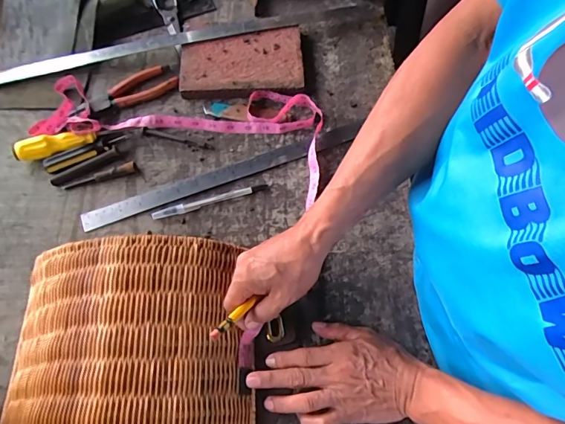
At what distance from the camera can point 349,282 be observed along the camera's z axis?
511mm

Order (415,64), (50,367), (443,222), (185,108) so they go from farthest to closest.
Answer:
(185,108), (50,367), (415,64), (443,222)

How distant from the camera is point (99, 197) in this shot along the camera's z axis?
0.556 m

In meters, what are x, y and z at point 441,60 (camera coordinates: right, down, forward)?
(0.135, -0.128, 0.357)

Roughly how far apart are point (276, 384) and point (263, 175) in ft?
0.881

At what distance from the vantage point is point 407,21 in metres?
1.590

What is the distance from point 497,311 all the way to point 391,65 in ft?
1.606

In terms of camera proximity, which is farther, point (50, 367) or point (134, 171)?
point (134, 171)

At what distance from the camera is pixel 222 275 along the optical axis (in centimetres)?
46.6

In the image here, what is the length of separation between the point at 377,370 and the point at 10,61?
69.1 centimetres

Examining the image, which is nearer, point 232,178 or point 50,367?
point 50,367

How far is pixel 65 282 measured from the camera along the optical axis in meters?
0.448

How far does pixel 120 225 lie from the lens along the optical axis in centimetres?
53.9

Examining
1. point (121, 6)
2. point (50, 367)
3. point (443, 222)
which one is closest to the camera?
point (443, 222)

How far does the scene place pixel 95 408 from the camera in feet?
1.250

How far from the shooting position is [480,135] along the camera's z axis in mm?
296

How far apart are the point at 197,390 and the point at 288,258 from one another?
15.6 cm

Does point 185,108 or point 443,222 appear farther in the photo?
point 185,108

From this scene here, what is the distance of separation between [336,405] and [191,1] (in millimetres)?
668

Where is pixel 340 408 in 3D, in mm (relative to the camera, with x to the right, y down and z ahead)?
(58, 195, 419)

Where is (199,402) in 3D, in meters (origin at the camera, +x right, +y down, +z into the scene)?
(-0.080, 0.183, 0.404)

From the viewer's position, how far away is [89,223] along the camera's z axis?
0.537m

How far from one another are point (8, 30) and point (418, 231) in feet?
2.328
